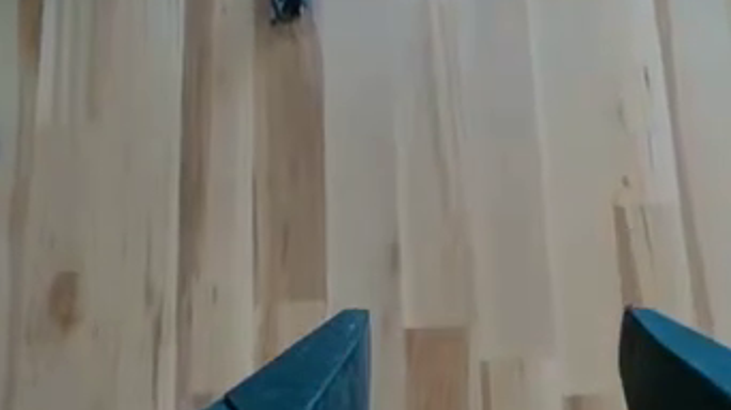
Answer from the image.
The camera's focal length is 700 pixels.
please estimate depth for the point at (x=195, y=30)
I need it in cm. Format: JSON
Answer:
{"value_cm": 46.5}
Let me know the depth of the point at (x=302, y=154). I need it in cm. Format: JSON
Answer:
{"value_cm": 44.2}
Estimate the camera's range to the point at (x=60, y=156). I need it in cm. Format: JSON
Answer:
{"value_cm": 44.8}
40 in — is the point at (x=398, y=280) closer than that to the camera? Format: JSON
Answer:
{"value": true}
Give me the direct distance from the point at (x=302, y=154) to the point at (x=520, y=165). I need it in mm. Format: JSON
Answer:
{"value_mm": 138}
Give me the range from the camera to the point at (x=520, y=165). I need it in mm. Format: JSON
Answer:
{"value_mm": 436}
